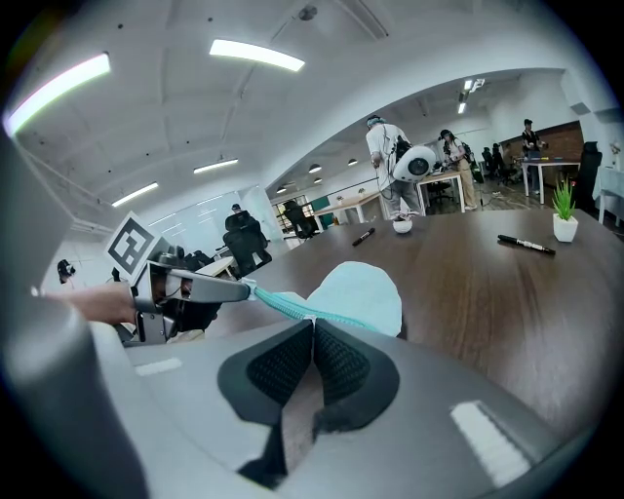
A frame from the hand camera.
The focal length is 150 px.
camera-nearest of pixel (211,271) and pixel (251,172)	pixel (211,271)
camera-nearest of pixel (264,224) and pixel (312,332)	pixel (312,332)
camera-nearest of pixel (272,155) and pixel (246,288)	pixel (246,288)
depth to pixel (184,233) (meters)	3.5
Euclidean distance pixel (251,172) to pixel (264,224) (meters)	1.9
